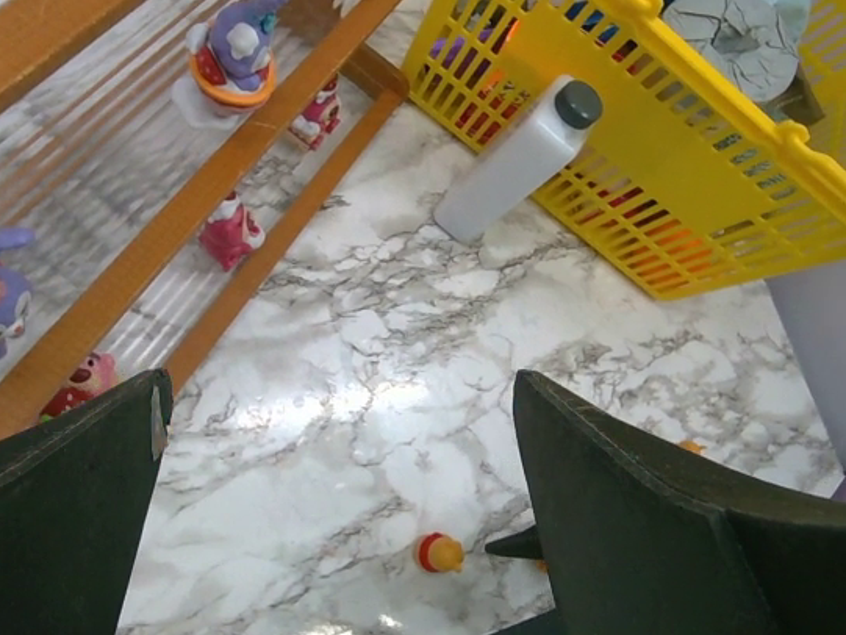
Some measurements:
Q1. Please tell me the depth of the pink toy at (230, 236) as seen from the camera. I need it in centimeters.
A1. 44 centimeters

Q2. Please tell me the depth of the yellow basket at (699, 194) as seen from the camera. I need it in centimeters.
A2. 53 centimeters

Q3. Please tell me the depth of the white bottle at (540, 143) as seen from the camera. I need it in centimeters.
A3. 46 centimeters

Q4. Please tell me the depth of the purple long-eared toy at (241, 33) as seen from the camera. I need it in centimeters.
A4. 29 centimeters

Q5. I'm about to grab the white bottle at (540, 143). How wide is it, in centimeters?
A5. 5 centimeters

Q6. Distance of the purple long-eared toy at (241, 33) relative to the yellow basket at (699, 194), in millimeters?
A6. 424 millimeters

